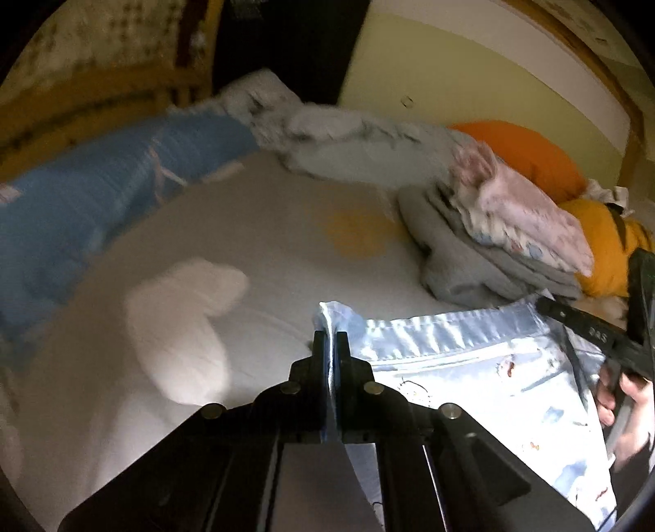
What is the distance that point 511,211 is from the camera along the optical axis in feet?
0.648

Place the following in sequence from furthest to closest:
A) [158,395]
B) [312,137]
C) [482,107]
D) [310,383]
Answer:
1. [482,107]
2. [312,137]
3. [158,395]
4. [310,383]

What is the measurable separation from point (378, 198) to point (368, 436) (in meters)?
0.410

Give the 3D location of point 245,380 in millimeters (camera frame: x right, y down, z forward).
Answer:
(-51, 67, 141)

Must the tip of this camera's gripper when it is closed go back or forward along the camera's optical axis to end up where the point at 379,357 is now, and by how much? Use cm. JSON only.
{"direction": "forward", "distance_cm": 2.8}

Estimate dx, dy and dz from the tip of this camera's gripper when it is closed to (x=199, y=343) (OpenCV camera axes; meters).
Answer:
(-0.087, 0.014, 0.022)

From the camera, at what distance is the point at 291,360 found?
160 millimetres

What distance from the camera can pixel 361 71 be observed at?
63.7 cm

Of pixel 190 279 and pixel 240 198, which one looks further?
pixel 240 198

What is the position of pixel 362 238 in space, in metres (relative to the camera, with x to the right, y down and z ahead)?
(0.044, -0.042, 0.303)

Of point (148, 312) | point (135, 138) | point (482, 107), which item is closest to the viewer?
point (148, 312)

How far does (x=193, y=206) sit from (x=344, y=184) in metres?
0.265

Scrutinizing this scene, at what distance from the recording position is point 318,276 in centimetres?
23.4

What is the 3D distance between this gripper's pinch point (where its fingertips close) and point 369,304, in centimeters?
9.5

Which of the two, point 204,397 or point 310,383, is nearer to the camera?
point 310,383

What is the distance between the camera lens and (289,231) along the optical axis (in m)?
0.285

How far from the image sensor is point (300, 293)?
0.212m

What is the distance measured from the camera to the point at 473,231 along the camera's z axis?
0.231 metres

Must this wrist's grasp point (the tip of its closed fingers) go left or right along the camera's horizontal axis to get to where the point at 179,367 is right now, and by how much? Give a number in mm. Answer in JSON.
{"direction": "left", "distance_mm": 94}

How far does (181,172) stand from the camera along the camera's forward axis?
0.346 metres

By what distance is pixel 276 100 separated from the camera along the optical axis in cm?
61.0

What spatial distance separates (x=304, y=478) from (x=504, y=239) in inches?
10.94

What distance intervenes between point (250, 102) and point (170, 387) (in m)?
0.756

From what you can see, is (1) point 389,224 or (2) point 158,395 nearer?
(2) point 158,395

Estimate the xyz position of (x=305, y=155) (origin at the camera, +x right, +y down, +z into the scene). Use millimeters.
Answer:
(-39, -224, 443)

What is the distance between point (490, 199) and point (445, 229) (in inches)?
2.54

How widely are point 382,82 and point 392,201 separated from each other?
564 millimetres
